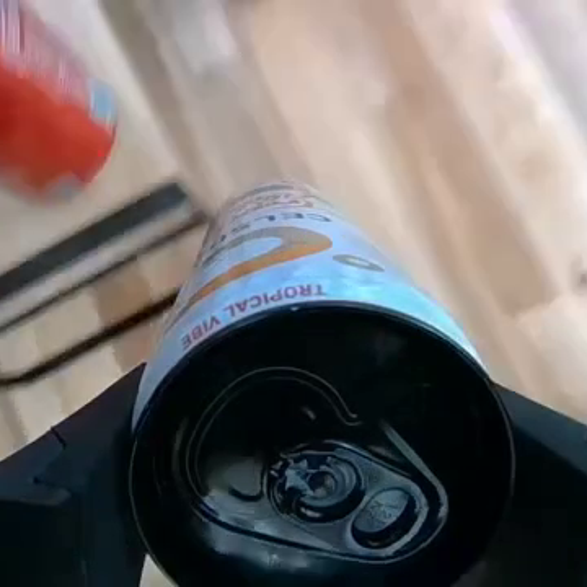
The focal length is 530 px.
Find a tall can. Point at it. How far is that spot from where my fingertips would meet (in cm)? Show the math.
Where the fingertips would meet: at (315, 384), depth ~ 10.9 cm
Tall can: at (322, 457), depth ~ 7.5 cm
Forward = object depth - fingertip depth = 7.5 - 10.9 = -3.4 cm
Right of the fingertips ~ -0.2 cm
Down from the fingertips ~ 0.5 cm
Total distance = sqrt(forward**2 + right**2 + down**2) = sqrt((-3.4)**2 + (-0.2)**2 + 0.5**2) = 3.4 cm
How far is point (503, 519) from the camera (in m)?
0.078
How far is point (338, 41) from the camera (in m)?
0.378
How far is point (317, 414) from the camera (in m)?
0.075
